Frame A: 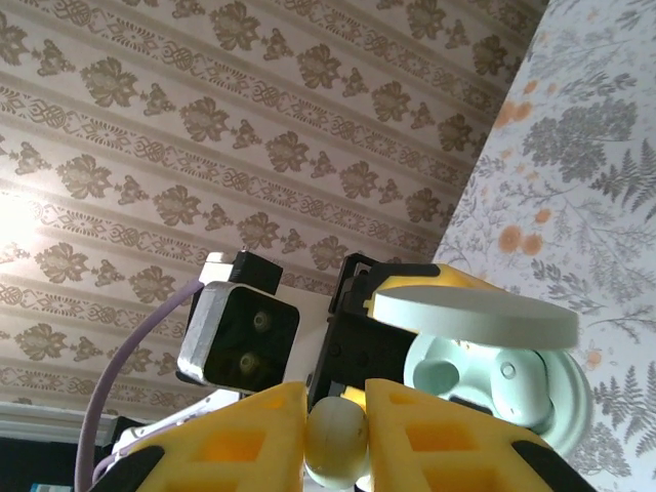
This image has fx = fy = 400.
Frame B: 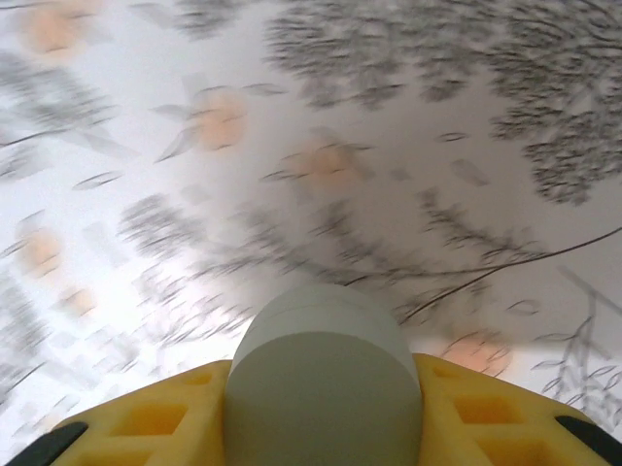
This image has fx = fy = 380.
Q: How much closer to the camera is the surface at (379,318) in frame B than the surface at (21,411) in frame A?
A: 58.2 cm
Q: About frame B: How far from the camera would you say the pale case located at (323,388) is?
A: 7.2 cm
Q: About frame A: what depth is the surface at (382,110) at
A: 67.7 cm
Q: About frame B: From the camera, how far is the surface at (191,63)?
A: 9.2 cm
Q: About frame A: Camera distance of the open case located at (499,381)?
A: 11.5 cm
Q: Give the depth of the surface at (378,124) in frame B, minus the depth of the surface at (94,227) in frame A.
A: -52.5 cm
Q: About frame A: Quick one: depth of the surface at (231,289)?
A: 16.1 cm
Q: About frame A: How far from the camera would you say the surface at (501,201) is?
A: 58.9 cm
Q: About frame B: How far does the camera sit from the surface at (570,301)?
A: 9.6 cm
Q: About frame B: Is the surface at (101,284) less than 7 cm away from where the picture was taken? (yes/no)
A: no
